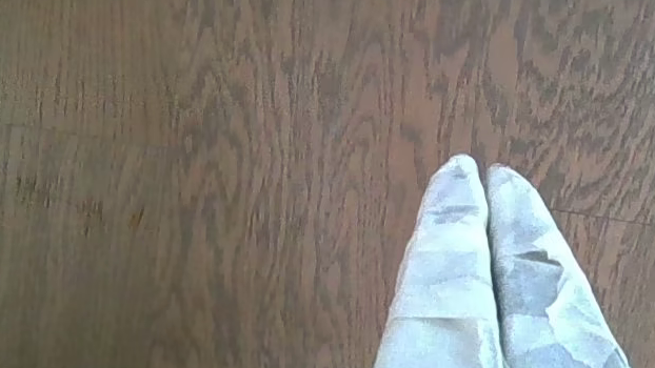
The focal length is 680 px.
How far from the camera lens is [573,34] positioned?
49.7cm

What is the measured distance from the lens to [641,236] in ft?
1.65

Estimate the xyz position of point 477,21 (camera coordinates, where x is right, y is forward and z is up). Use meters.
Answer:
(0.113, 0.504, 0.122)

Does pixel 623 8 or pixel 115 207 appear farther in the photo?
pixel 115 207

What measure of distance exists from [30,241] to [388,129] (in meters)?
0.29

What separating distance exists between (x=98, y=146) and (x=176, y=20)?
113 mm

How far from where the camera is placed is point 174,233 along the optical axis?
54.1cm

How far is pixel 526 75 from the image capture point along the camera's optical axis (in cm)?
50.3

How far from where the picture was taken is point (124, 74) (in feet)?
1.76

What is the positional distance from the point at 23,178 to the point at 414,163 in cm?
29.8

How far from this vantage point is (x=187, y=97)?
1.746ft

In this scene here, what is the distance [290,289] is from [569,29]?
0.29m

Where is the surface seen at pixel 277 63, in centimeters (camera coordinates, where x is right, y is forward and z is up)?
(-3.6, 52.3, 9.0)

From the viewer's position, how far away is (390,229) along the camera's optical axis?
1.716ft

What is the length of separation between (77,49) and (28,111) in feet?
0.20

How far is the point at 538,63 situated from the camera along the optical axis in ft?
1.64

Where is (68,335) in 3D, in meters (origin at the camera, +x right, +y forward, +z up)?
(-0.201, 0.556, -0.121)

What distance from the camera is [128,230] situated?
1.787 ft

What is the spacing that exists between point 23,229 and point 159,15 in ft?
0.64
